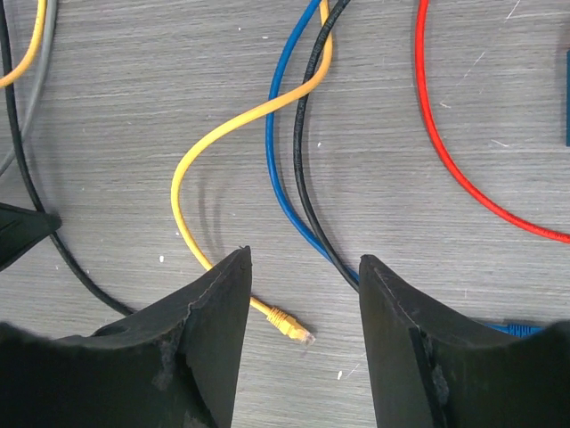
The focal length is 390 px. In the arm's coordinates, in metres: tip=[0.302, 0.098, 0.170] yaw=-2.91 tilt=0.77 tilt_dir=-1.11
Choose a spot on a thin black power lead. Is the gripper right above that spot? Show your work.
Thin black power lead: at (93, 287)
Where the gripper would land: (348, 208)
Gap right in the picture: about -0.239 m
Gap up in the picture: about -0.081 m
Picture right, in the arm's axes = (cos(yaw), sin(yaw)) = (cos(-2.91), sin(-2.91)) = (-0.973, -0.230)
Picture up, in the arm's axes = (-sin(yaw), cos(yaw)) = (0.230, -0.973)
Move = gap right * picture right + gap up * picture up = -0.239 * (-0.973, -0.230) + (-0.081) * (0.230, -0.973) = (0.214, 0.134) m
Target = tip + move = (0.302, 0.098) + (0.214, 0.134) = (0.516, 0.232) m
Distance to move = sqrt(0.214^2 + 0.134^2) = 0.252 m
Lined up (within 0.02 m)? 0.252 >= 0.02, so no
